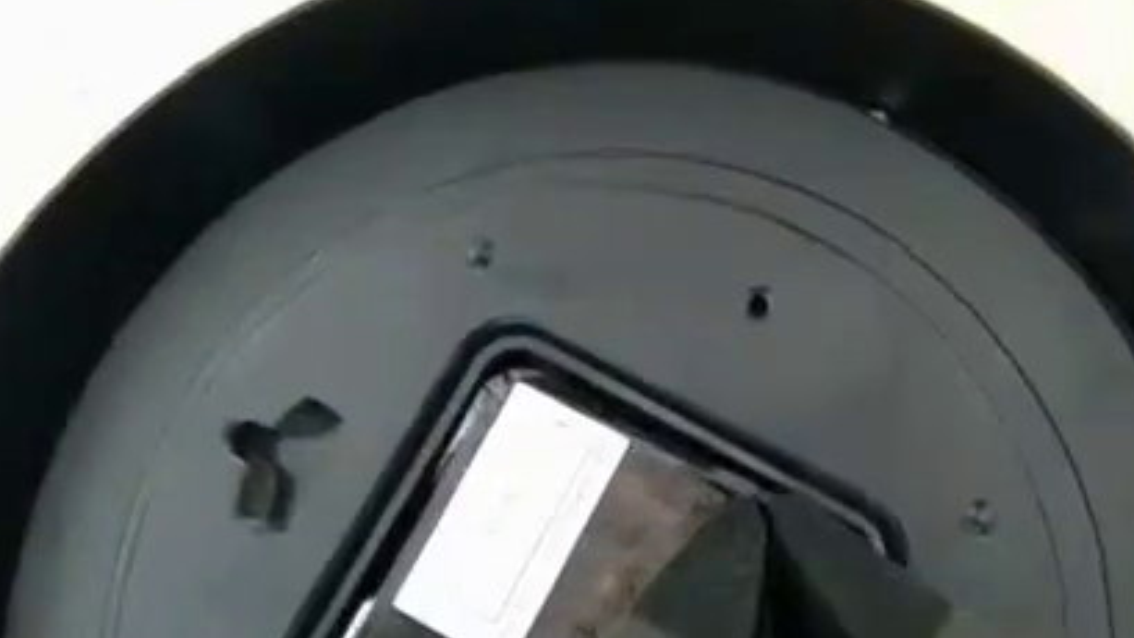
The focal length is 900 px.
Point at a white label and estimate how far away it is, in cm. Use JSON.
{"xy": [486, 570], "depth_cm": 12.7}
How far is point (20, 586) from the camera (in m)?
0.139
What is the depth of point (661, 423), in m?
0.132
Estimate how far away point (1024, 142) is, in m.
0.138
